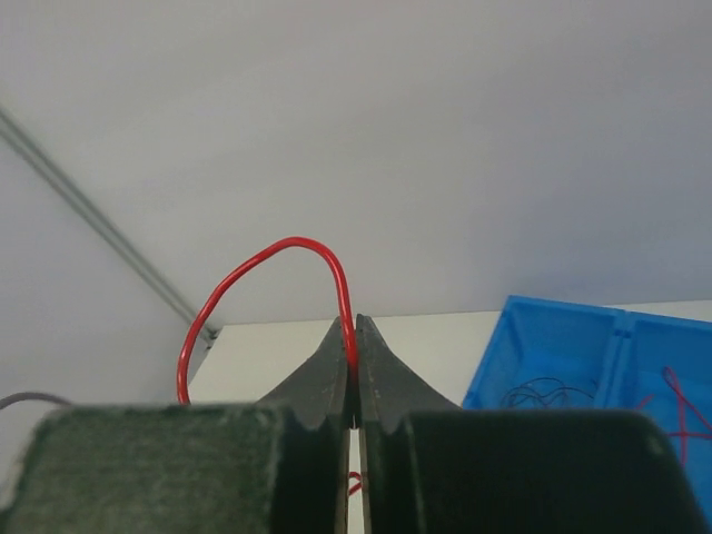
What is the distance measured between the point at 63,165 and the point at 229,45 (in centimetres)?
46.6

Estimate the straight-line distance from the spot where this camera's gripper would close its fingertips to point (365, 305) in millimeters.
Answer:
705

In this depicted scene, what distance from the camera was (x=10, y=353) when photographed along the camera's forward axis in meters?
0.728

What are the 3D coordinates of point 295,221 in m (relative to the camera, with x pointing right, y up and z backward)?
(-0.106, 0.087, -0.741)

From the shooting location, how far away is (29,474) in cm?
3.1

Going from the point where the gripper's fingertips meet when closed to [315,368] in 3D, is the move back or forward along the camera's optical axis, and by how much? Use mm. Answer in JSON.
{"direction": "back", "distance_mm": 52}

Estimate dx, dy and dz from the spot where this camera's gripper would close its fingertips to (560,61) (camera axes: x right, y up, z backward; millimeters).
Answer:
(218, 243, -310)

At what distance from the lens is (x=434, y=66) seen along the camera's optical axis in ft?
1.633

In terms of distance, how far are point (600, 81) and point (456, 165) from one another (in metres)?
0.185

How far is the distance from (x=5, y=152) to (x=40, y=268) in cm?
20.5

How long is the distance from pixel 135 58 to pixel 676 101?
67.1cm

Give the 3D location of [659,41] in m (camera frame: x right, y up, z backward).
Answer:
(0.297, 0.228, -0.424)

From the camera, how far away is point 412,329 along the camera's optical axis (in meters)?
0.808

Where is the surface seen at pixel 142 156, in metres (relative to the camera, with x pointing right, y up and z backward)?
(-0.361, 0.196, -0.725)

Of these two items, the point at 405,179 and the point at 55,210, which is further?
the point at 55,210

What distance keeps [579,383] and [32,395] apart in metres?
0.894

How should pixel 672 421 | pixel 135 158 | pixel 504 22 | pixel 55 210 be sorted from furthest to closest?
pixel 55 210 > pixel 135 158 > pixel 672 421 > pixel 504 22

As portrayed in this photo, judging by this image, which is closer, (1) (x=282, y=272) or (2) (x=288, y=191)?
(2) (x=288, y=191)

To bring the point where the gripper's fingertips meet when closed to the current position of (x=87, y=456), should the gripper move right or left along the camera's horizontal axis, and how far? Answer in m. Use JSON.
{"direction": "left", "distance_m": 0.018}

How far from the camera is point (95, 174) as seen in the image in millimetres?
791

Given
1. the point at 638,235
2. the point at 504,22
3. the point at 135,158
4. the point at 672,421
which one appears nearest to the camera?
the point at 504,22

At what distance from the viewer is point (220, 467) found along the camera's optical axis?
31mm

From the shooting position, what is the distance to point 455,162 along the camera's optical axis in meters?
0.579

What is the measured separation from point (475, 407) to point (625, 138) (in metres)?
0.367

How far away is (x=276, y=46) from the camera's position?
0.530m

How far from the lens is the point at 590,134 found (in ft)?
1.655

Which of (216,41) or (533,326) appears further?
(533,326)
